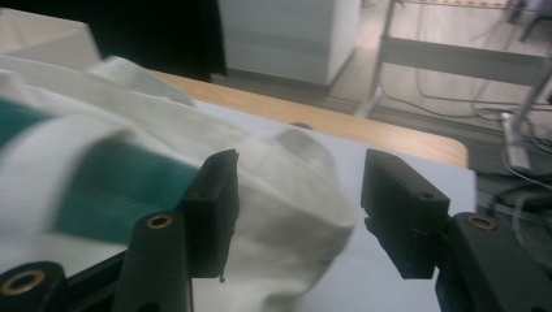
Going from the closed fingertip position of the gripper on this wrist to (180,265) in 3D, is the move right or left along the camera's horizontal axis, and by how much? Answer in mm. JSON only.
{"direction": "left", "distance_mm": 27}

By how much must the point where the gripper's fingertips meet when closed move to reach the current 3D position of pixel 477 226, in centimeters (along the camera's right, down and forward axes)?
(3.7, 1.0, -4.8)

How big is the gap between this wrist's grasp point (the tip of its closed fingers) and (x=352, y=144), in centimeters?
31.3

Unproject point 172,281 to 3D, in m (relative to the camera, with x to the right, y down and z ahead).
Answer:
(-0.019, 0.023, 0.051)

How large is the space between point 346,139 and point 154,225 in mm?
378

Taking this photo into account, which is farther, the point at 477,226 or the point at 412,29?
the point at 412,29

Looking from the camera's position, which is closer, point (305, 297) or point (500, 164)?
point (305, 297)

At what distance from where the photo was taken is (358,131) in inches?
18.35

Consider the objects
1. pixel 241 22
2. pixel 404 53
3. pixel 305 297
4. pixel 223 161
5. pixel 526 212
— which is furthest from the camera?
pixel 241 22

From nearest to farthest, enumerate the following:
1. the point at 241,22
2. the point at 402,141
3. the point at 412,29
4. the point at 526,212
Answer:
the point at 402,141
the point at 526,212
the point at 241,22
the point at 412,29

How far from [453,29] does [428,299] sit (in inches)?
122.81

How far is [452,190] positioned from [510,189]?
3.932ft

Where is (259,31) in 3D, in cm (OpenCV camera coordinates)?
(-9.9, -77.4, 176.3)

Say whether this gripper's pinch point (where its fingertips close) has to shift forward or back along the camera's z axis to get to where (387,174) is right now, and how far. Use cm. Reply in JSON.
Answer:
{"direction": "back", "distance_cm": 2.8}

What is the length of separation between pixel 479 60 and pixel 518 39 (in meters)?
1.583

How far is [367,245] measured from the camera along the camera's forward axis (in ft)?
0.939

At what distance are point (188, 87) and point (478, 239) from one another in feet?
2.015

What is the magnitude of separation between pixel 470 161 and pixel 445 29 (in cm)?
188.2

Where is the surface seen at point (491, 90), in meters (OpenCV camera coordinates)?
(1.397, -0.423, 1.817)

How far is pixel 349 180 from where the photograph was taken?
35.6cm

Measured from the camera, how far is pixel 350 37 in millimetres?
2073

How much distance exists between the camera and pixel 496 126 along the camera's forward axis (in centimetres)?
154.8

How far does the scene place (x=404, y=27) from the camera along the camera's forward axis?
8.669ft

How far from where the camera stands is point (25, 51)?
367 millimetres

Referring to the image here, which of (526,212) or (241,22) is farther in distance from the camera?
(241,22)

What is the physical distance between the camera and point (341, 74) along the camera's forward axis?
6.661ft

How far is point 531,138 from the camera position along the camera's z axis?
4.790ft
